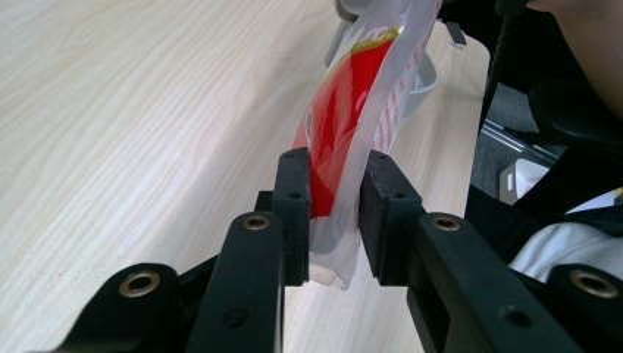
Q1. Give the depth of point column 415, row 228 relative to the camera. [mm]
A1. Maybe 81 mm.

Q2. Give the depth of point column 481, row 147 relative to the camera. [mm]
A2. Maybe 1251 mm.

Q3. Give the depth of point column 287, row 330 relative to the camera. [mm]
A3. Maybe 238 mm.

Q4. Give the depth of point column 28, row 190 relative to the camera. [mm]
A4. Maybe 239 mm.

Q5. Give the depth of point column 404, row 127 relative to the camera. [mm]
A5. Maybe 362 mm.

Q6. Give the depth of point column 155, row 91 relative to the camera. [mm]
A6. Maybe 305 mm.

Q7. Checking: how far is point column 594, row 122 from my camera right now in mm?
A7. Close to 350 mm.

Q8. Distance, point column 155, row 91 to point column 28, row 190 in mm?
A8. I'd say 130 mm.

